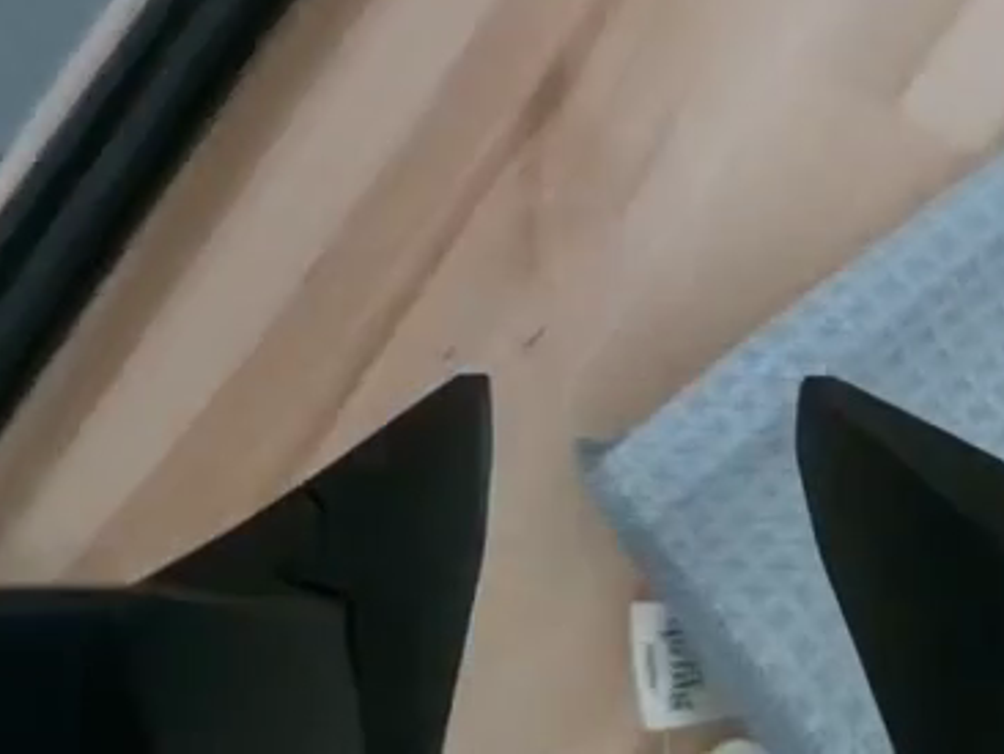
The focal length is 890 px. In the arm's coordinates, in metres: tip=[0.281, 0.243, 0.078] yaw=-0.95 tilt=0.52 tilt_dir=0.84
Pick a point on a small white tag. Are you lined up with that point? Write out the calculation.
Small white tag: pixel (676, 664)
Going straight down, the gripper lands at: (667, 418)
Error right in the picture ≈ 0.001 m
Error up in the picture ≈ -0.052 m
Picture right, in the arm's axes = (cos(yaw), sin(yaw)) = (cos(-0.95), sin(-0.95)) = (0.582, -0.813)
Picture up, in the arm's axes = (-sin(yaw), cos(yaw)) = (0.813, 0.582)
Move = error right × picture right + error up × picture up = 0.001 × (0.582, -0.813) + (-0.052) × (0.813, 0.582) = (-0.042, -0.031) m
New position = tip + move = (0.281, 0.243) + (-0.042, -0.031) = (0.239, 0.212) m
Length of the move = √((-0.042)² + (-0.031)²) = 0.052 m
Lined up (within 0.02 m)? 0.052 ≥ 0.02, so no
